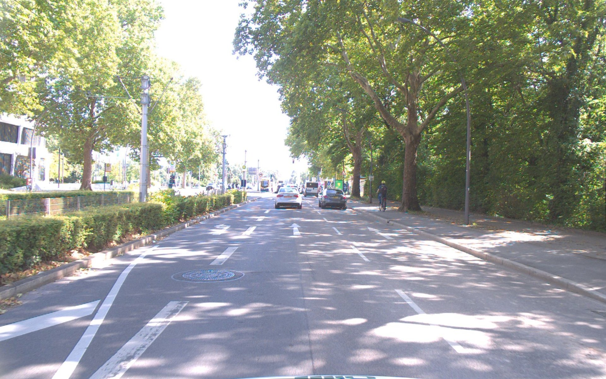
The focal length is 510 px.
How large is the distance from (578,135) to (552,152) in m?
2.48

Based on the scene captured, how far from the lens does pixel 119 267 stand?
30.6ft

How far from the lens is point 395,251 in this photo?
40.6 feet

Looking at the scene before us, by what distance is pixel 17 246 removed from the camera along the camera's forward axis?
25.3ft

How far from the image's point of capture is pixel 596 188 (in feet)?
62.3

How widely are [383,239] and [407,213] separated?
41.1ft

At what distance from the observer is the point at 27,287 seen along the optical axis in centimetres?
730

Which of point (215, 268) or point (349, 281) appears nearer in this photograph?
point (349, 281)

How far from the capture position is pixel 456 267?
1019 centimetres

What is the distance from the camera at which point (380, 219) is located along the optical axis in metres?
25.2

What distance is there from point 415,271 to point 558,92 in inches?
542

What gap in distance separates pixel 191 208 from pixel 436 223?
34.1 ft

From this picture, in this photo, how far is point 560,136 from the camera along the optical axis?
20.5 metres

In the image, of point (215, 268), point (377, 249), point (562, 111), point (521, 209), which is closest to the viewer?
point (215, 268)

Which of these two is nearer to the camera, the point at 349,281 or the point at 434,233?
the point at 349,281

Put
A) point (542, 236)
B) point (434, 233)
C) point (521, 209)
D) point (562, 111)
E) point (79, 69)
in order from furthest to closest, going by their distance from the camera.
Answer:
point (79, 69) > point (521, 209) > point (562, 111) > point (434, 233) > point (542, 236)

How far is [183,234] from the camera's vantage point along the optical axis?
1557 cm

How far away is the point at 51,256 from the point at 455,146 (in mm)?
24525

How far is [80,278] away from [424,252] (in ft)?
25.6

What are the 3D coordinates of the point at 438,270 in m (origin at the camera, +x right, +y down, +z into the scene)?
(2.48, 1.52, 9.67)

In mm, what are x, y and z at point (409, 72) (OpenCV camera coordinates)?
(6339, -6730, 31707)

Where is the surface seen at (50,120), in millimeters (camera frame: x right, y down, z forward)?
(-28118, -6839, 55679)

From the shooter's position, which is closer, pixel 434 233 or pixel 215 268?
pixel 215 268
